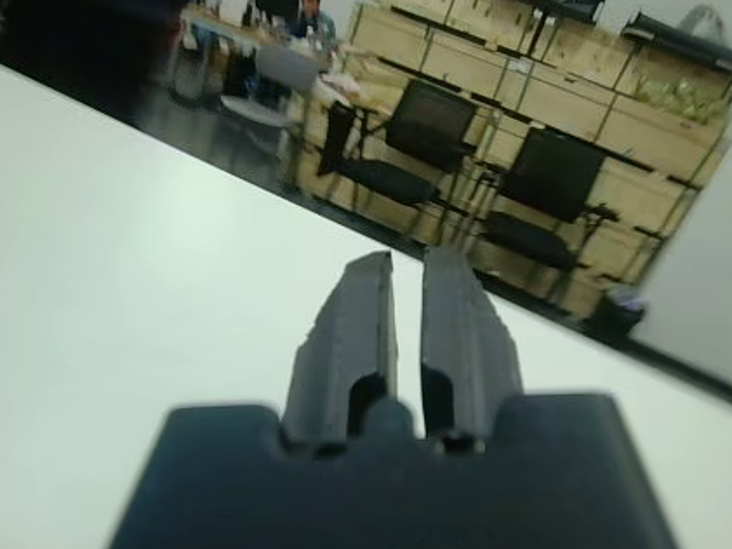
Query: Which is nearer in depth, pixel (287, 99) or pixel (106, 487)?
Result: pixel (106, 487)
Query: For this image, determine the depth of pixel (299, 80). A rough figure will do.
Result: 2.8 meters
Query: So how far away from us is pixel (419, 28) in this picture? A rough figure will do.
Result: 2.9 meters
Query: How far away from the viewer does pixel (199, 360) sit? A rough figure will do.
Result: 0.4 meters
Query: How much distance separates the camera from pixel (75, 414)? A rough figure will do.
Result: 0.3 meters
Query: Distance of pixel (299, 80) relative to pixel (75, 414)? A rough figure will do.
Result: 2.7 meters
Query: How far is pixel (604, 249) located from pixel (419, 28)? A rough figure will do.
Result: 1.6 meters
